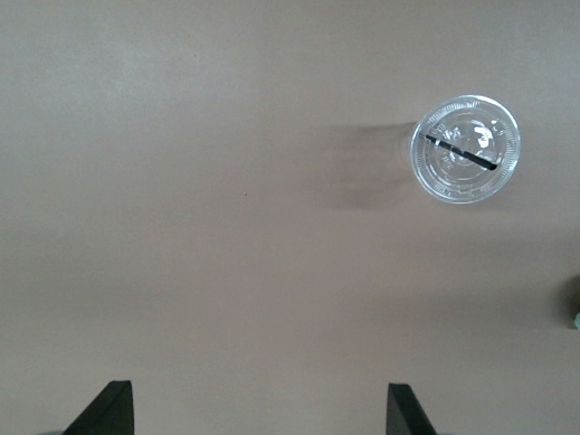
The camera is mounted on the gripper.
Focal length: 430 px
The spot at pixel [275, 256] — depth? 57.4 centimetres
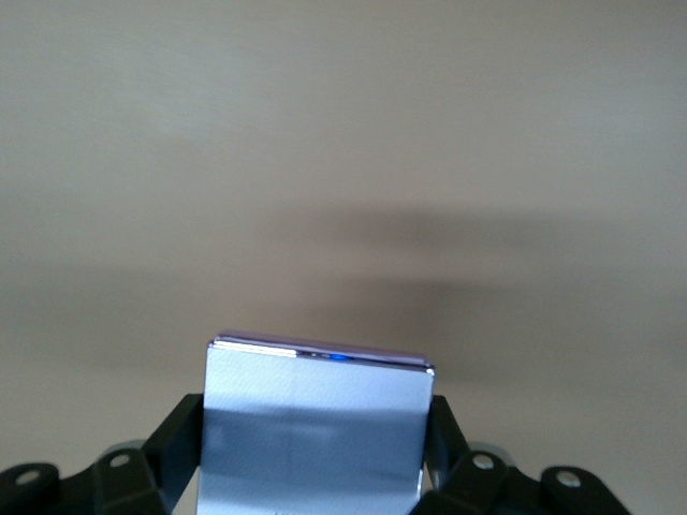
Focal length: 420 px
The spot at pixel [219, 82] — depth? 31.2 centimetres
